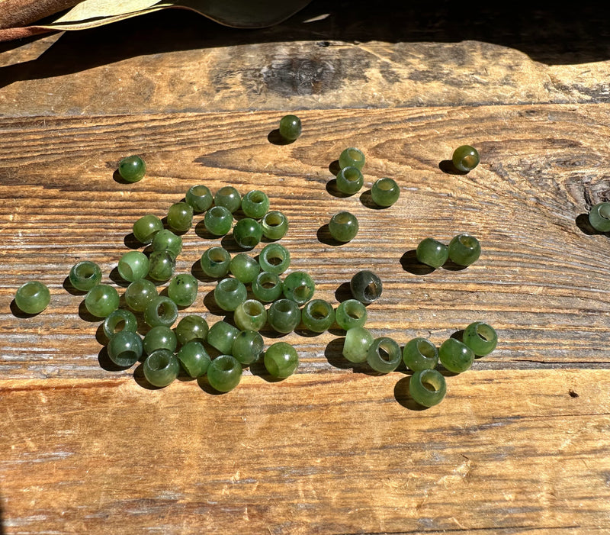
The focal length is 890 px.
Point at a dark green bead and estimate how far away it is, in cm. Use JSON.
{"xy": [427, 387], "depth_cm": 22.9}
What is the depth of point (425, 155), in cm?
29.6
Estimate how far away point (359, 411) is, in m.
0.23
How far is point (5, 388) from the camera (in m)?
0.23
